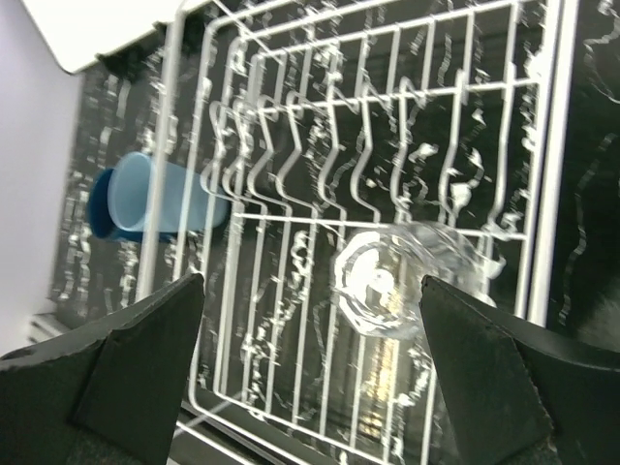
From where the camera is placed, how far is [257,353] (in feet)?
1.325

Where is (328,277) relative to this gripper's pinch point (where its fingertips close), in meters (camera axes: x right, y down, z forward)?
(0.016, 0.020, 0.213)

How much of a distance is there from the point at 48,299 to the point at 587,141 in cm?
81.6

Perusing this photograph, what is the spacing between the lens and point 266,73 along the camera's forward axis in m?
0.427

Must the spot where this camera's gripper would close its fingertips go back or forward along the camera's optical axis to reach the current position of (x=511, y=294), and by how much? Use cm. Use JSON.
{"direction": "forward", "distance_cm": 12.7}

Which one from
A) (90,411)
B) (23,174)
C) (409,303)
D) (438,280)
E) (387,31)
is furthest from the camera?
(23,174)

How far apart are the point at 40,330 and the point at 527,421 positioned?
821mm

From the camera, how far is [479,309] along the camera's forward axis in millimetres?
104

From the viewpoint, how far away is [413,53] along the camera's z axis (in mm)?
333

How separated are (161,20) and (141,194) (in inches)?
9.90

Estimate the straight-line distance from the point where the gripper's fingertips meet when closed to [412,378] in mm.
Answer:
206

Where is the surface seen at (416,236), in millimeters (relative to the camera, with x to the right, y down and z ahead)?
(59, 0, 217)

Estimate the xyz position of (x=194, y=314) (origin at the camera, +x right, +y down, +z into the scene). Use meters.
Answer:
(-0.044, 0.028, 0.139)

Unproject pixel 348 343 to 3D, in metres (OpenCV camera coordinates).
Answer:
(0.031, 0.097, 0.346)

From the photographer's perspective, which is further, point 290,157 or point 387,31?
point 290,157

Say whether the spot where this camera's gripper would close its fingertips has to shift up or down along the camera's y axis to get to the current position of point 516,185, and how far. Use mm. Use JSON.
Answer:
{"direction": "up", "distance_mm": 57}

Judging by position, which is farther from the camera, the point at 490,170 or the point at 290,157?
the point at 290,157

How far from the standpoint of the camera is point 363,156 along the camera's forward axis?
35.2 centimetres

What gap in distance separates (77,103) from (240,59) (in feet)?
1.350

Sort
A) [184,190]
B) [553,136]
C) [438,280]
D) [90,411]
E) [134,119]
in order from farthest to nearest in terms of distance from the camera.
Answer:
[134,119]
[184,190]
[553,136]
[438,280]
[90,411]

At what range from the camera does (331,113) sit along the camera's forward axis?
375 millimetres

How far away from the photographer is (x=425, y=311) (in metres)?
0.142

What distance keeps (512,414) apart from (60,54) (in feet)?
2.564

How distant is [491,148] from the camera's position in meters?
0.292

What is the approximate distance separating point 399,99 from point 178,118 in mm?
312

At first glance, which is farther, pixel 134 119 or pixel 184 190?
pixel 134 119

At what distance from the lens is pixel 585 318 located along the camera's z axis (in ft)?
0.824
